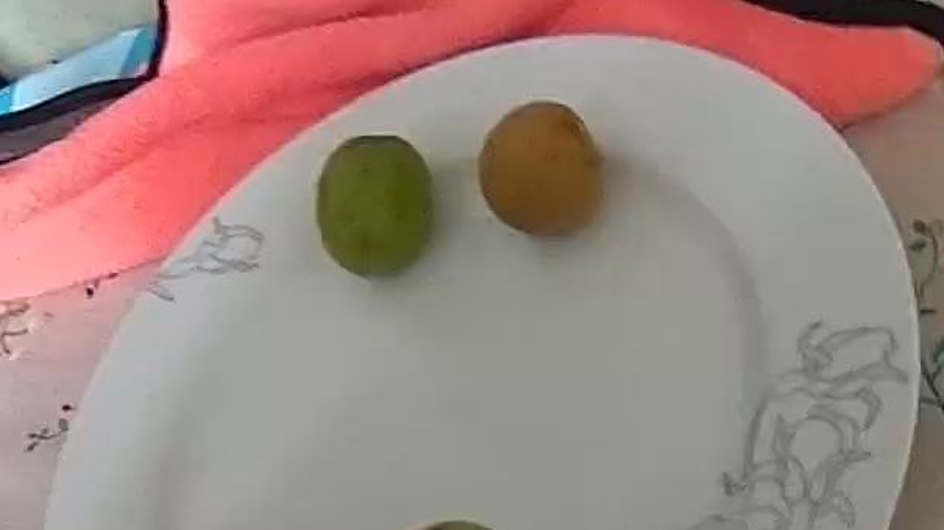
> Which should a helper touch first if told to work through the objects from left to right in this photo, the brownish fruit near (542,167) or the small green fruit near (373,206)?
the small green fruit
> Would a right-to-left scan of this photo reach the small green fruit near (373,206) before the brownish fruit near (542,167)?
no
> Could the gripper sweep through the whole right half of the photo and hit the part of the white plate near (297,429)?
no
